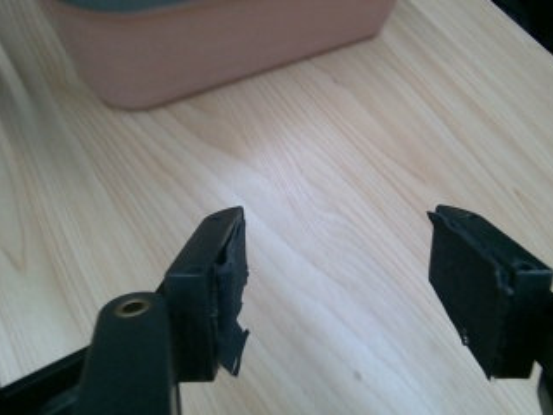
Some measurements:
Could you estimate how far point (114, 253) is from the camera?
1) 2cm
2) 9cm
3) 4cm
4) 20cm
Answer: 4)
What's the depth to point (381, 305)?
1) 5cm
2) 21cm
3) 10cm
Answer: 2)
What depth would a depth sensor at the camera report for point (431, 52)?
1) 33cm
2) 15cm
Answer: 1)
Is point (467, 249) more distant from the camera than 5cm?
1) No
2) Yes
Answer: 2)
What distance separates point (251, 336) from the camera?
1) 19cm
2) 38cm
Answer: 1)
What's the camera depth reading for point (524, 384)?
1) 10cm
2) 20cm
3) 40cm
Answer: 2)
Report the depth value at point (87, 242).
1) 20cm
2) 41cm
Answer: 1)
